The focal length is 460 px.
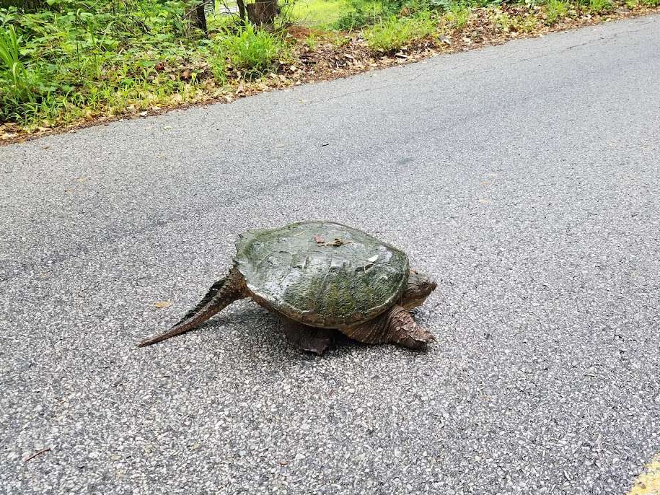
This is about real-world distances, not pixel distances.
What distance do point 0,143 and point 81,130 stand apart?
0.71 m

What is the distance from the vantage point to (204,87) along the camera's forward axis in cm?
562

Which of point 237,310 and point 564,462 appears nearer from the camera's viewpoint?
point 564,462

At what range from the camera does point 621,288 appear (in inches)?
93.6

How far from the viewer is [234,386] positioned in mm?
1862

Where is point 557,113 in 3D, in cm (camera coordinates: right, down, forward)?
(237, -139, 473)

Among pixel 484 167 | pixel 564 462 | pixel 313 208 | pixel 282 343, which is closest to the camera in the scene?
pixel 564 462

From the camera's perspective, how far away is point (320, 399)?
180 centimetres

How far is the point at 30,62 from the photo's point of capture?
519cm

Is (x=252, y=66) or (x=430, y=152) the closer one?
(x=430, y=152)

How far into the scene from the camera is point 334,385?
73.1 inches

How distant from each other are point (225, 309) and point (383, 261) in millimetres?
870

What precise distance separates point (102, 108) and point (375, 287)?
4.45m

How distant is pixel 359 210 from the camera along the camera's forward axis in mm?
3193

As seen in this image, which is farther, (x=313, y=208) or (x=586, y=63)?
(x=586, y=63)

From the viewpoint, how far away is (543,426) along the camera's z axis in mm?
1673

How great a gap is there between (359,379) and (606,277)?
60.6 inches

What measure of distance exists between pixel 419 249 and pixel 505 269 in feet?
1.63

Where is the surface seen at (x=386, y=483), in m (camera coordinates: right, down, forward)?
(0.18, 0.77, 1.50)

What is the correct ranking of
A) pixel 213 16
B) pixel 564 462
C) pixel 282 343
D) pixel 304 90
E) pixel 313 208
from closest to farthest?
pixel 564 462, pixel 282 343, pixel 313 208, pixel 304 90, pixel 213 16

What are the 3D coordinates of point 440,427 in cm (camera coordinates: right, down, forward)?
(41, 66, 168)

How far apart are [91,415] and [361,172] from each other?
8.71ft

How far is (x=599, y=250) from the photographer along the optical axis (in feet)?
8.87
